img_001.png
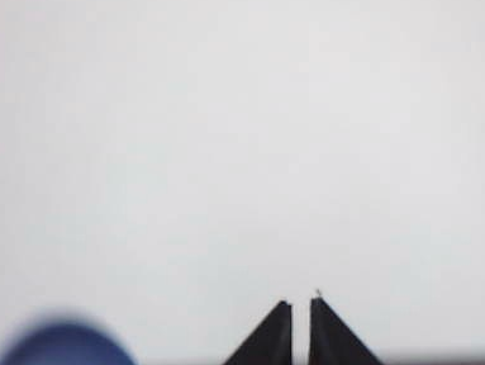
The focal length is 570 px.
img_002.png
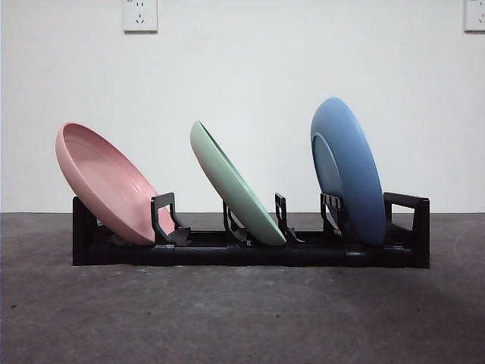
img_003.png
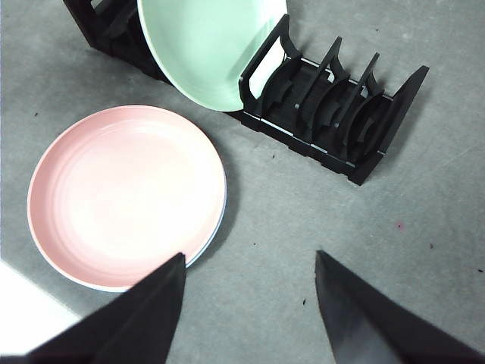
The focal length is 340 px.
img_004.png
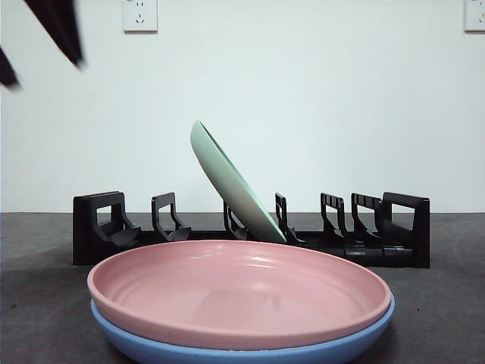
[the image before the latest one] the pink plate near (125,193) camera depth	0.384 m.
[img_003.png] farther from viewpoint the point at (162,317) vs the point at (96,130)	The point at (96,130).
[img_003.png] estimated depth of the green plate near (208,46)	0.386 m.
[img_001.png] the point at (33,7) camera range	0.771 m.
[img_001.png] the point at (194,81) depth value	0.740 m.
